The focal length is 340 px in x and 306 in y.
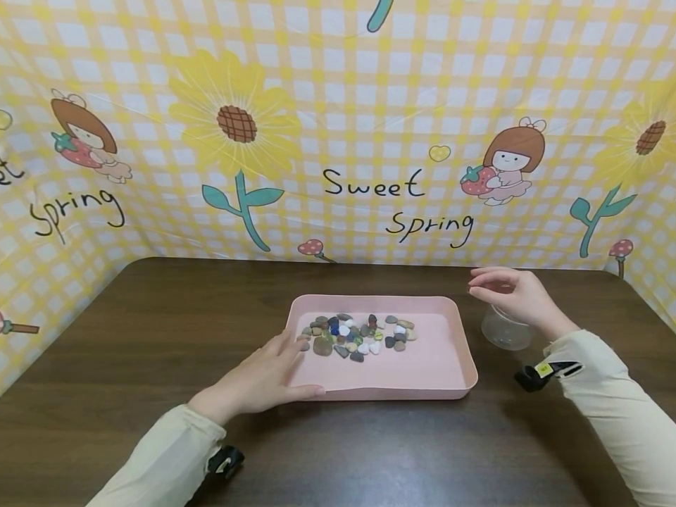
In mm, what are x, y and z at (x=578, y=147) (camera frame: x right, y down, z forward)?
(363, -179, 481)

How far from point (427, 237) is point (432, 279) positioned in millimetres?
111

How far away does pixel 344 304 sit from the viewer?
59.7cm

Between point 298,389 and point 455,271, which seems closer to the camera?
point 298,389

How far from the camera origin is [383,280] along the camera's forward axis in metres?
0.682

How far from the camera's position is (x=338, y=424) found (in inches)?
17.19

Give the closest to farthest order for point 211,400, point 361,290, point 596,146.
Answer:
1. point 211,400
2. point 596,146
3. point 361,290

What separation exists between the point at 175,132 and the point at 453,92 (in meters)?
0.396

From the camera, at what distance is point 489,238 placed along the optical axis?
623 millimetres

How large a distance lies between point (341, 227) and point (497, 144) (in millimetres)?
295

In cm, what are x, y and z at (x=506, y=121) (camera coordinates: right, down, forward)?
(23.7, -20.8, 46.0)

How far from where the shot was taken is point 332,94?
0.442 metres

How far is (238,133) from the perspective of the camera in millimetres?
516

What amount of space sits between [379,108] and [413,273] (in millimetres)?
369

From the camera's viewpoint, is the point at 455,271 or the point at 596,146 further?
the point at 455,271

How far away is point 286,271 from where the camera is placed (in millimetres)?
710

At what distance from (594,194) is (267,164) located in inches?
21.56

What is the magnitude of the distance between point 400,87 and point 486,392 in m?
0.470

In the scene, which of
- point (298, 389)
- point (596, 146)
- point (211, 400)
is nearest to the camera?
point (211, 400)

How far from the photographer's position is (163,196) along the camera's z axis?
0.597m

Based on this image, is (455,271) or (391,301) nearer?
(391,301)

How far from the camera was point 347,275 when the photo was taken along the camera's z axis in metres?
0.696

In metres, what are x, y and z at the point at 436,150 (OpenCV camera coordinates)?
(0.144, -0.167, 0.488)
